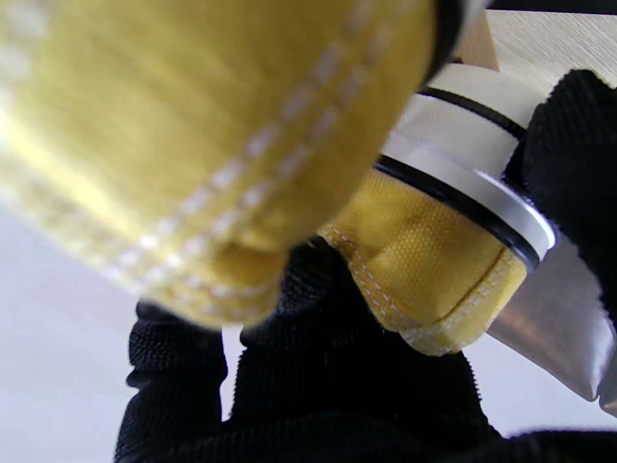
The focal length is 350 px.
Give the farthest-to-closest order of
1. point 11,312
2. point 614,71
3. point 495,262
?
point 11,312 → point 614,71 → point 495,262

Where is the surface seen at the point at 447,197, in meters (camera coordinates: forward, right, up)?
(0.080, 0.032, 0.008)

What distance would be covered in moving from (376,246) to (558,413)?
1.498 feet

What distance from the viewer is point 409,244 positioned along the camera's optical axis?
83mm

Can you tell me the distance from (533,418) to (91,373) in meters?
0.475

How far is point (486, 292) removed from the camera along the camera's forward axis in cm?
8.4

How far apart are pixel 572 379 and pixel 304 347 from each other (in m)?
0.452

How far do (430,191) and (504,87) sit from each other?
3.3 cm

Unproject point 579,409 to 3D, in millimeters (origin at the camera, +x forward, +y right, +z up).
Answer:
(390, 316, -208)

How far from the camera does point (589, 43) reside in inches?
8.97

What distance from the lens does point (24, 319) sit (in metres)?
0.349

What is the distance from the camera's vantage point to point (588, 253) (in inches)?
2.31

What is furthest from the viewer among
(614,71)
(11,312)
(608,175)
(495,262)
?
(11,312)

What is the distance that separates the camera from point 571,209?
61 millimetres

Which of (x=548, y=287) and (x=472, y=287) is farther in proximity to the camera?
(x=548, y=287)

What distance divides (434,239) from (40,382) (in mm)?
417

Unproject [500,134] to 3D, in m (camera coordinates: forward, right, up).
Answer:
(0.079, 0.045, 0.023)

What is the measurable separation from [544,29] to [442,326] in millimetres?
271

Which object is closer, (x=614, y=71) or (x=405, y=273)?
(x=405, y=273)

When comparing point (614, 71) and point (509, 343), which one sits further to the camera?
point (509, 343)

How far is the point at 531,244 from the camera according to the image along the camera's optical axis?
81 mm

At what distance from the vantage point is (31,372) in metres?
0.349

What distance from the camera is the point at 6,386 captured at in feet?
1.134
